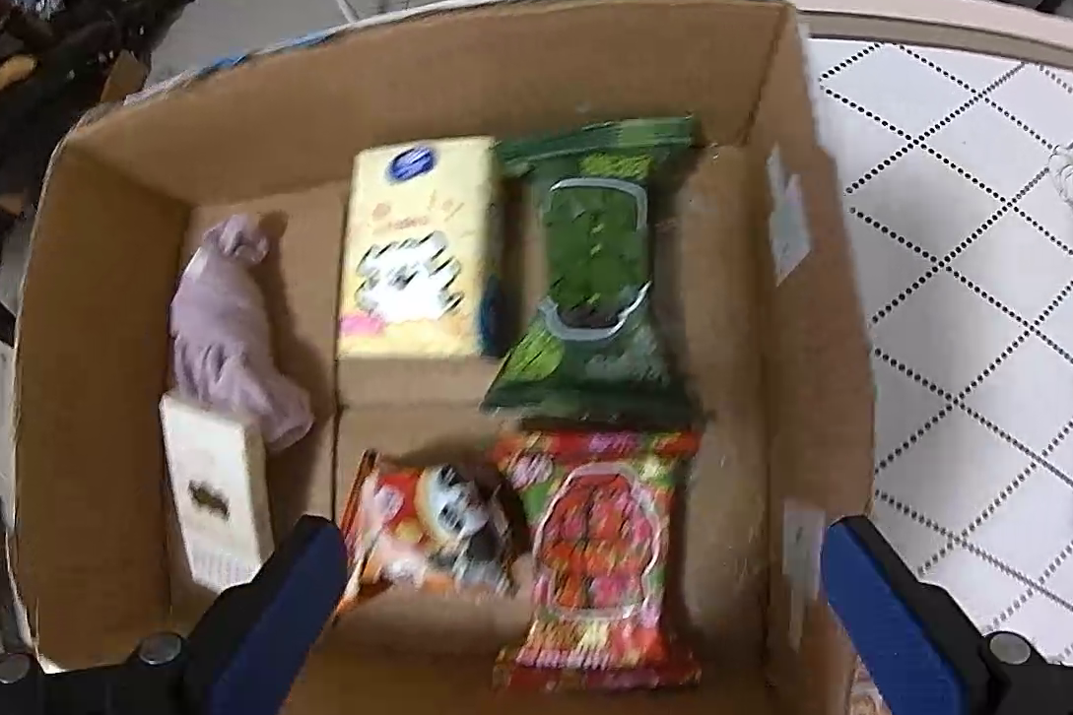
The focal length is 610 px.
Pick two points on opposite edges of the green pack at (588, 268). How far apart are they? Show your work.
Real size ≈ 12.1 cm
Endpoints: (587, 421), (590, 125)
Size in the image = √((590 - 587)² + (421 - 125)²) = 296 px
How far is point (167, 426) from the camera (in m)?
0.230
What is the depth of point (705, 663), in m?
0.233
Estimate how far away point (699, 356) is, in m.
0.258
